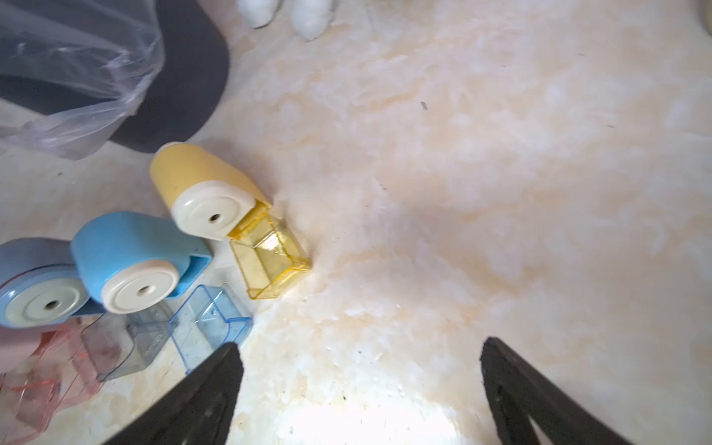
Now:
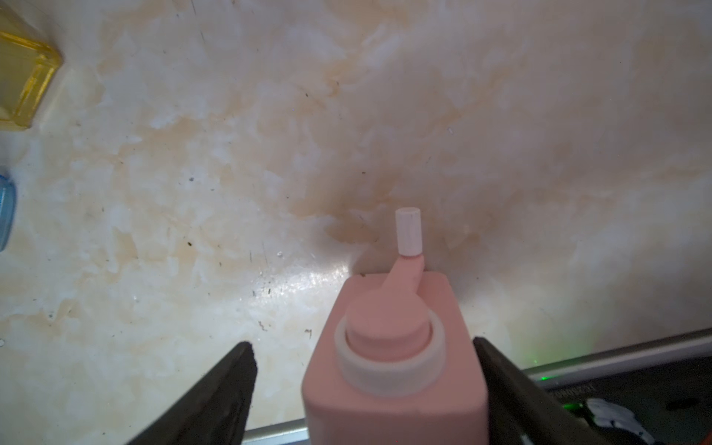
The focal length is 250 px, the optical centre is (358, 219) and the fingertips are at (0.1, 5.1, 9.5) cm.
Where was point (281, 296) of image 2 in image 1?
out of view
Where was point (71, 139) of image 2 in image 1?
[297, 308]
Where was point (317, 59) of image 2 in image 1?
[457, 302]
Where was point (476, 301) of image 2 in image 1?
out of view
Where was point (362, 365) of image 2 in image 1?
out of view
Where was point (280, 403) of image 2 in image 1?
out of view
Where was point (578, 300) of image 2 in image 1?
out of view
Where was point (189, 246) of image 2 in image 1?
[343, 400]
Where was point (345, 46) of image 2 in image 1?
[475, 298]
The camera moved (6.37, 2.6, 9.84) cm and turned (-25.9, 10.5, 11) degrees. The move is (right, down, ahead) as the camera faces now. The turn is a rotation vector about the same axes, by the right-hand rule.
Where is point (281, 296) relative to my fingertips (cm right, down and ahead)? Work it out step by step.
In image 1: out of view, so can't triangulate
Estimated depth ~ 15.3 cm
Right of the camera ~ -4.7 cm
Down from the camera ~ 4.4 cm
Offset = (right, down, depth) - fingertips = (-4.7, 4.4, 15.3) - (0.1, 5.1, 9.5) = (-4.8, -0.7, 5.8) cm
Would the fingertips close on that exact spot? no
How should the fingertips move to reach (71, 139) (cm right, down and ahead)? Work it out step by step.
In image 1: (297, 308)
Lens distortion: small
With the camera's turn undone = (297, 308) rotated by (25.9, -10.5, -11) degrees = (259, 208)
Disparity in x = 259 - 71 = 188 px
Pixels from centre = 259 - 358 = -99 px
Depth = (focal length * move right - pixels from centre * move ahead) / disparity = (250 * 6.37 - (-99) * 9.84) / 188 = (1592.5 - (-974.16)) / 188 = 2566.66 / 188 = 13.7 cm
Right of the camera ~ -15.8 cm
Down from the camera ~ -4.0 cm
Offset = (right, down, depth) - fingertips = (-15.8, -4.0, 13.7) - (0.1, 5.1, 9.5) = (-15.9, -9.1, 4.2) cm
Would the fingertips close on that exact spot? no
